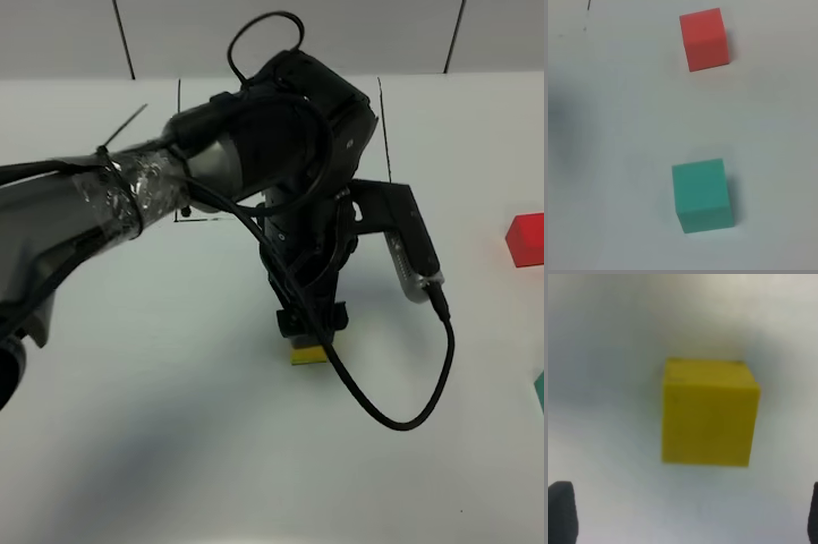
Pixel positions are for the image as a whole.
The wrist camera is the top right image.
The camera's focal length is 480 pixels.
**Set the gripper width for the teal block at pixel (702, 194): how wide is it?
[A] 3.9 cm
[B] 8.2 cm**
[A]

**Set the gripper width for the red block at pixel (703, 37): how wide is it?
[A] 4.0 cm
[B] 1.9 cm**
[A]

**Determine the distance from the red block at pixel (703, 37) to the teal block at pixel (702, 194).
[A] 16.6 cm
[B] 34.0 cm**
[A]

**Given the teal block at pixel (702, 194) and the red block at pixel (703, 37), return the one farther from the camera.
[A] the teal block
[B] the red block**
[B]

